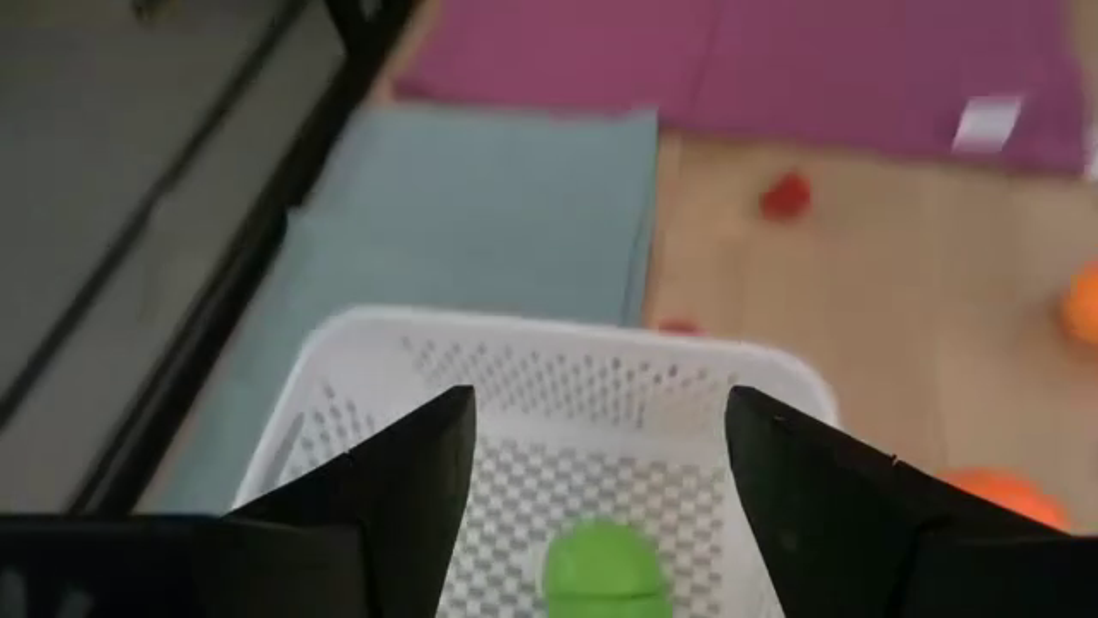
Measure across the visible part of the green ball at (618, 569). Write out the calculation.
True size ≈ 4.3 cm
Opposite edges: (544, 569), (661, 569)
Apparent size = 661 - 544 = 117 px
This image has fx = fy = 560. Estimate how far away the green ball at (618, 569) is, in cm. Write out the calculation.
Depth = focal length × true size / apparent size = 560 × 4.3 / 117 = 20.6 cm
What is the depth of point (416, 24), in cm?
46.0
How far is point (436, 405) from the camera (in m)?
0.09
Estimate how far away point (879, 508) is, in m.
0.06
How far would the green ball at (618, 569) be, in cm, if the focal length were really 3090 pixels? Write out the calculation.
Depth = focal length × true size / apparent size = 3090 × 4.3 / 117 = 113.6 cm
